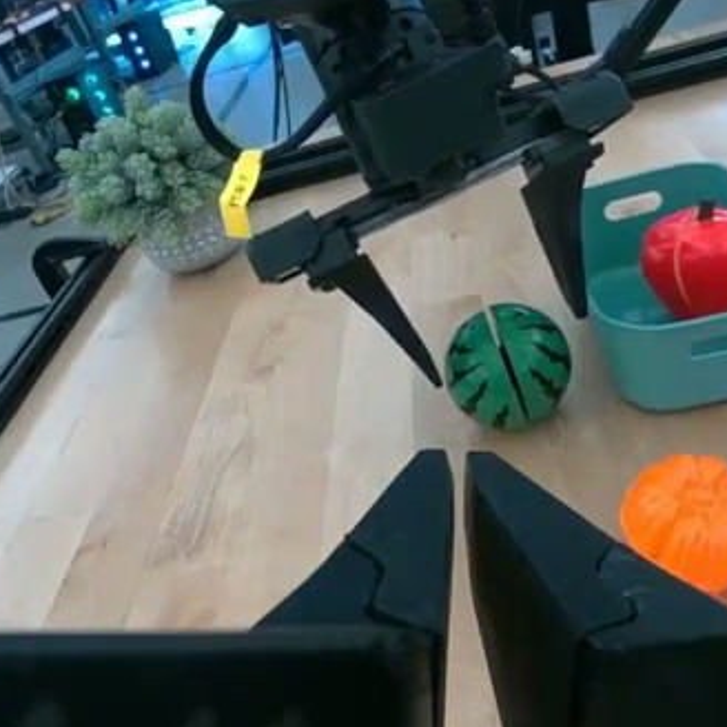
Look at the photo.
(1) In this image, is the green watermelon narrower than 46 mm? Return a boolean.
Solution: false
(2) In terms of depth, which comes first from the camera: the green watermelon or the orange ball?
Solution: orange ball
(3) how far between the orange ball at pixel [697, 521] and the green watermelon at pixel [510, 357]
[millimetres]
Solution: 116
